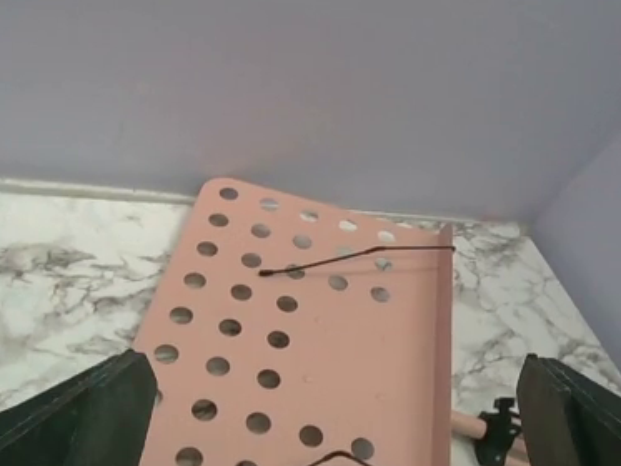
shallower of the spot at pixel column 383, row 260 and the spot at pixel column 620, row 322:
spot at pixel column 383, row 260
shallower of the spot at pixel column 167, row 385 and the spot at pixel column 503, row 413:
spot at pixel column 167, row 385
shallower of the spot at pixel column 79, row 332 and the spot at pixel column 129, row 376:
spot at pixel column 129, row 376
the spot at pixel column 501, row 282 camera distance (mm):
875
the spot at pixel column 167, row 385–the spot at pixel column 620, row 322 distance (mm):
678
